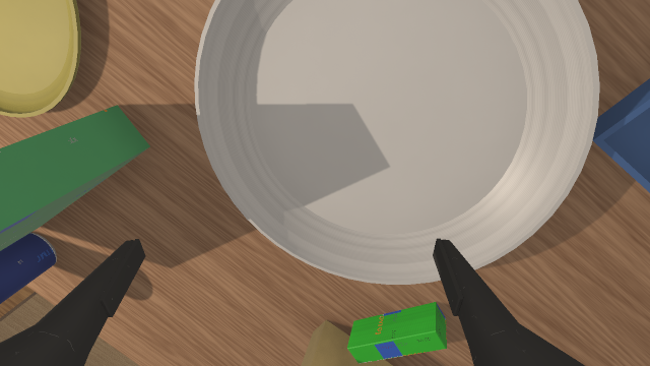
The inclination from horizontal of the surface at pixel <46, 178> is 90 deg.
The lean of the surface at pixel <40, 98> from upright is 68 deg.
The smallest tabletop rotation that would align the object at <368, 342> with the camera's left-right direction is 32 deg.
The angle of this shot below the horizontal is 58 deg.
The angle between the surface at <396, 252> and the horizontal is 42 deg.
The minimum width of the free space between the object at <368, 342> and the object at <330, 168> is 50 millimetres.
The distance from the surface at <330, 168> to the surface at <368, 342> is 170 millimetres.
